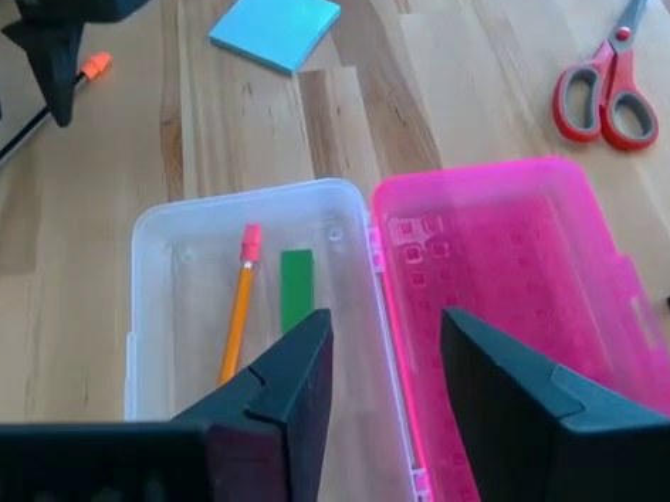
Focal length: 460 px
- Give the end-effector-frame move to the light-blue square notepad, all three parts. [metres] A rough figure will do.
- 0.07 m to the left, 0.09 m up and 0.30 m forward.
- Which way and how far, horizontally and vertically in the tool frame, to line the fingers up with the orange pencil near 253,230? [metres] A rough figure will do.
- Aligning the claw with the orange pencil near 253,230 in the tool frame takes 0.07 m to the left and 0.03 m down.
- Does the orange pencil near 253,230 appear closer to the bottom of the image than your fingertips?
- No.
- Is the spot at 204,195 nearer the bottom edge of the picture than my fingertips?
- No.
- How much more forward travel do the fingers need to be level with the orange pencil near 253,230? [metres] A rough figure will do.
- 0.17 m forward.
